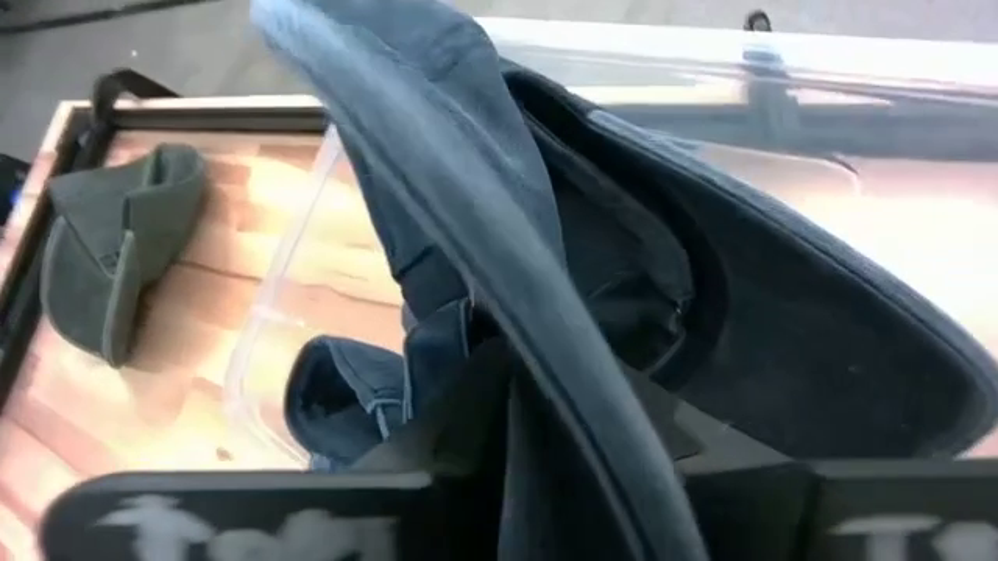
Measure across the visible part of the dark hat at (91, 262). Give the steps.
True size ≈ 19.4 cm
Opposite edges: (57, 329), (148, 155)
Size in pixels = √((148 - 57)² + (329 - 155)²) = 196 px
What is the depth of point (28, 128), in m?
2.850
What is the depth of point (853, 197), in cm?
24.3
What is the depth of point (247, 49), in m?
2.073
